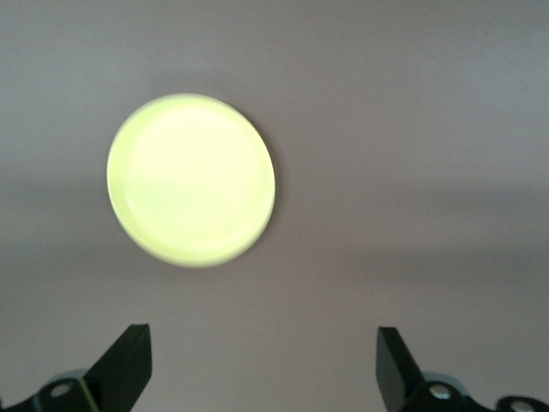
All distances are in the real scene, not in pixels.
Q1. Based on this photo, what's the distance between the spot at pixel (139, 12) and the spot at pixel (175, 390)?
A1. 445mm

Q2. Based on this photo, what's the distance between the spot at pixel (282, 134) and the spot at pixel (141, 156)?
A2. 156mm

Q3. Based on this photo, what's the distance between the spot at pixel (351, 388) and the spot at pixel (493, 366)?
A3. 172mm

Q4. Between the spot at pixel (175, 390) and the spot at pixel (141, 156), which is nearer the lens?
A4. The spot at pixel (141, 156)

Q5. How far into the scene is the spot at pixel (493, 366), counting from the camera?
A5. 449mm

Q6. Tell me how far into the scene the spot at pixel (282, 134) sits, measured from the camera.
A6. 417mm

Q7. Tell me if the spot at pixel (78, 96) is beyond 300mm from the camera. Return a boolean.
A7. True

